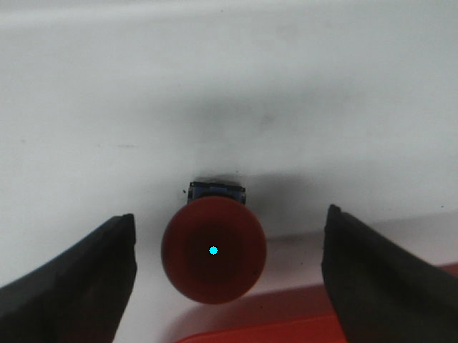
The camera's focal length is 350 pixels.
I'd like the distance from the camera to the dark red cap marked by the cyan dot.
12.9 cm
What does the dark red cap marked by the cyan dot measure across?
3.9 cm
